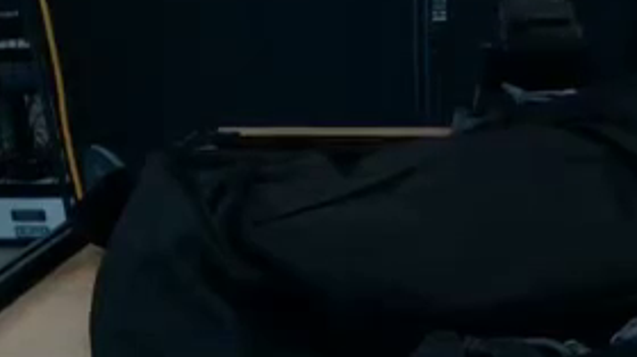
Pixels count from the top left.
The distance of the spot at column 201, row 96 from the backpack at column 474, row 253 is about 4.2 feet.
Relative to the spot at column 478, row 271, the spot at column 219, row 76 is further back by 3.9 feet.
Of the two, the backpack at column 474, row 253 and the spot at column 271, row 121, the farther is the spot at column 271, row 121.
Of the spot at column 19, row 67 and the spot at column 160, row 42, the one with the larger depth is the spot at column 19, row 67.
